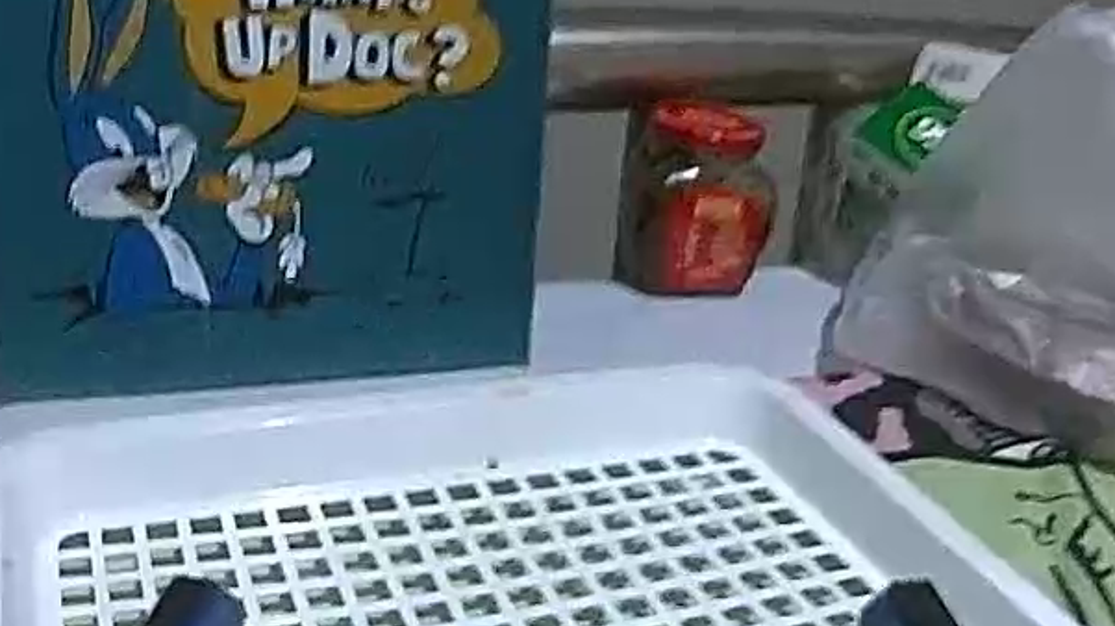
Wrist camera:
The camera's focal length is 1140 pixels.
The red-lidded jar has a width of 86 millimeters.
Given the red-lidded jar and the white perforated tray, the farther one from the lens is the red-lidded jar.
